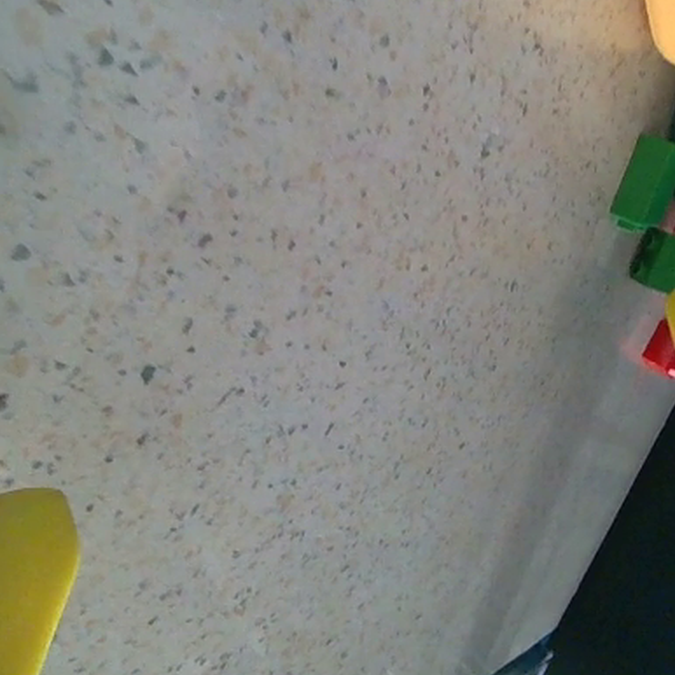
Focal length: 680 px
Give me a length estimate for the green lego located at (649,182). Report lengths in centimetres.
4.2 centimetres.

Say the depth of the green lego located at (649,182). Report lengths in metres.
0.303 metres.

